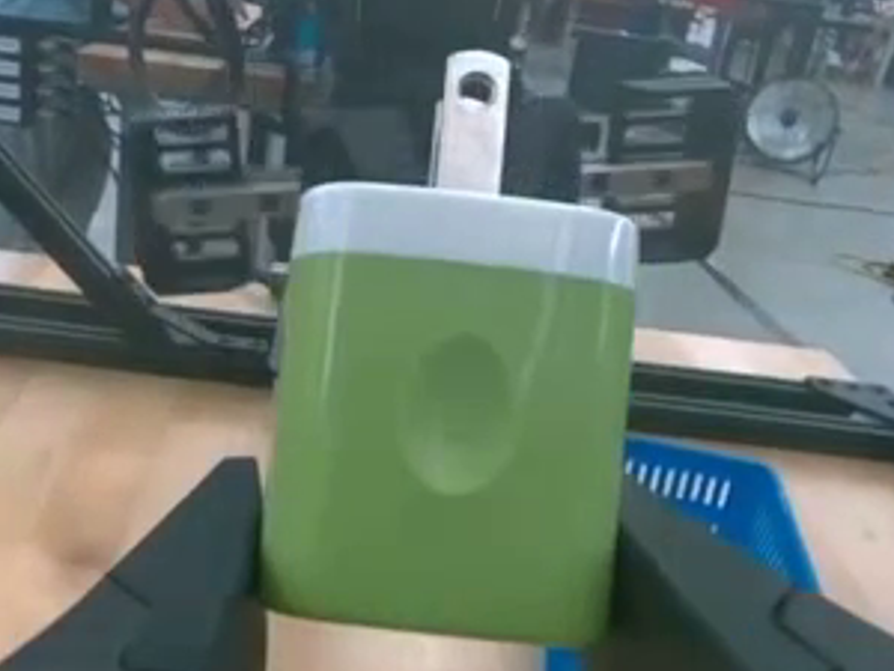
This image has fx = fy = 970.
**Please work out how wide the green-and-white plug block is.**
2.9 centimeters.

